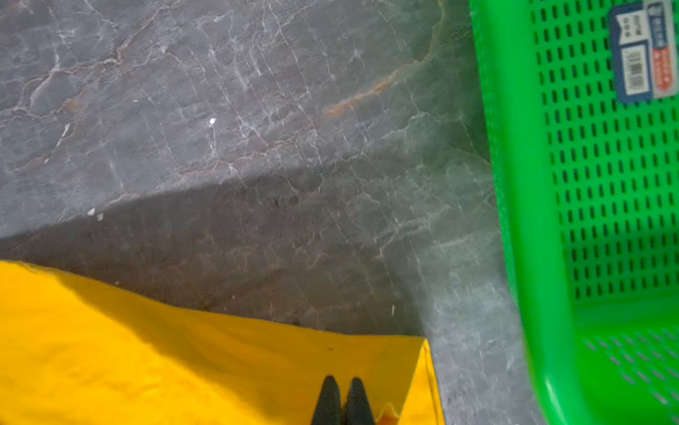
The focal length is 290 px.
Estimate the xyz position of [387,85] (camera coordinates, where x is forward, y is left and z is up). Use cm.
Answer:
(19.3, -3.2, 7.8)

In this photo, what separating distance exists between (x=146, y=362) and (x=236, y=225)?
0.113m

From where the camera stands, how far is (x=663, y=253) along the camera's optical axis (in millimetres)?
169

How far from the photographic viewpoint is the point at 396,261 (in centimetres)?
19.2

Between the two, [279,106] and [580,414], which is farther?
[279,106]

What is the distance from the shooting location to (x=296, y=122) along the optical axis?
0.200 meters

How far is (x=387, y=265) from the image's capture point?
19.3cm

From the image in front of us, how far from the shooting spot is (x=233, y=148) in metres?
0.204

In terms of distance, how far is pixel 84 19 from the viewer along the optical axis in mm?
215

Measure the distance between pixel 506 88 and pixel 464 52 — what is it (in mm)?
115

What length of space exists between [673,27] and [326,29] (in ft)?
0.691

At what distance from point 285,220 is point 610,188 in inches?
8.33

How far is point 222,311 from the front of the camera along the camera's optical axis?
205 millimetres

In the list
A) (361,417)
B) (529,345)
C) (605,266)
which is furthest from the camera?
(605,266)

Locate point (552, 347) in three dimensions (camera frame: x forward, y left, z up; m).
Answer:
(0.091, -0.072, -0.042)

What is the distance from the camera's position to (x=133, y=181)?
8.35 inches

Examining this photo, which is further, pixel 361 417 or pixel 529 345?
pixel 529 345
